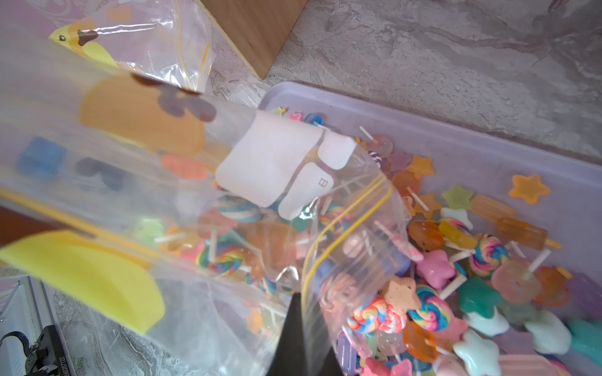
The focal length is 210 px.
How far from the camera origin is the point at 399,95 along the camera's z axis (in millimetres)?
233

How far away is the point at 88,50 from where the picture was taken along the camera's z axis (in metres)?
0.240

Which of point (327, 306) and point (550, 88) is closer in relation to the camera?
point (327, 306)

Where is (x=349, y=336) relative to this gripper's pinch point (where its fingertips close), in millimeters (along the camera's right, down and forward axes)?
(36, 54, 62)

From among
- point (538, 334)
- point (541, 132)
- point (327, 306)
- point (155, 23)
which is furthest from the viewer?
point (155, 23)

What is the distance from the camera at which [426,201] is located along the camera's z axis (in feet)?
0.610

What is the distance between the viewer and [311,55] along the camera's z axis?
302 mm

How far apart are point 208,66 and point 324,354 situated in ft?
0.996

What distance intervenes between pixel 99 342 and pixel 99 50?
381mm

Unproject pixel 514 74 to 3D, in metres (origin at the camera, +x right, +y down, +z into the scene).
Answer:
(0.196, -0.094, 0.193)

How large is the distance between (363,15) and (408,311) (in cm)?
32.2

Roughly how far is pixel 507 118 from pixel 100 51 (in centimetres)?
42.3

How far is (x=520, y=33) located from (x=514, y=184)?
143 millimetres

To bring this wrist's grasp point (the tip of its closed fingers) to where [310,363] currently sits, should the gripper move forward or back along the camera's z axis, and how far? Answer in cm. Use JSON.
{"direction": "back", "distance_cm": 3.5}

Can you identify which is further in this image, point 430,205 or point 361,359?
point 430,205

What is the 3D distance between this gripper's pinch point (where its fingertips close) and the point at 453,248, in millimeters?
116

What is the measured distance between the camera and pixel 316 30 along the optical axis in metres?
0.310

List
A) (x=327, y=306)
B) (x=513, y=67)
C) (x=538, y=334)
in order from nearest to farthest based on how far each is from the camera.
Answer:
(x=327, y=306), (x=538, y=334), (x=513, y=67)

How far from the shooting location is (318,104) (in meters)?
0.272

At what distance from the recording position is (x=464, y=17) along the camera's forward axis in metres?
0.226

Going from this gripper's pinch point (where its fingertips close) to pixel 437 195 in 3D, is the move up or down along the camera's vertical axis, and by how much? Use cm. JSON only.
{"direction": "up", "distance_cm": 4.1}

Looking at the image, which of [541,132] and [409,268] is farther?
[541,132]

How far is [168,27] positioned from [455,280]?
35.6cm

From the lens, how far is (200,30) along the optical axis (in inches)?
9.75

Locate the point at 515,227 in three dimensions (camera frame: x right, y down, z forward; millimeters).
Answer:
(160, 30, 157)

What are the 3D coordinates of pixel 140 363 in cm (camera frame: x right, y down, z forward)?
(-21.0, 21.9, 27.7)

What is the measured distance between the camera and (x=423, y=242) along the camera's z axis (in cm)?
15.4
